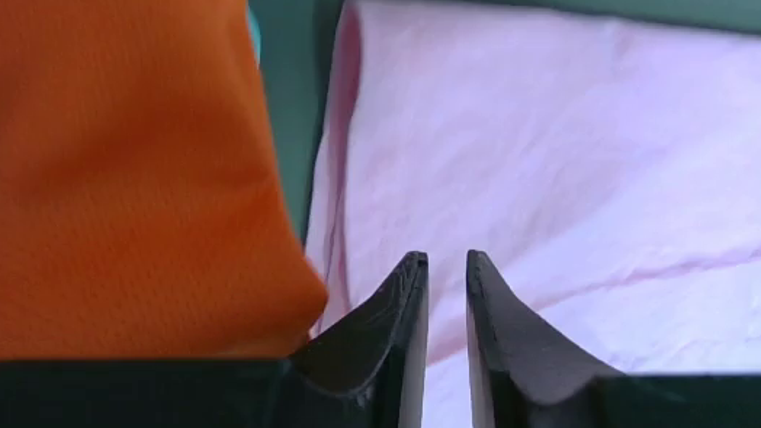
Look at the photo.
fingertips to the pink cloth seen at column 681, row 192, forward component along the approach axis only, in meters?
Roughly 0.107 m.

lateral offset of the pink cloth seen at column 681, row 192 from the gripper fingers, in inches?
Probably 4.8 in right.

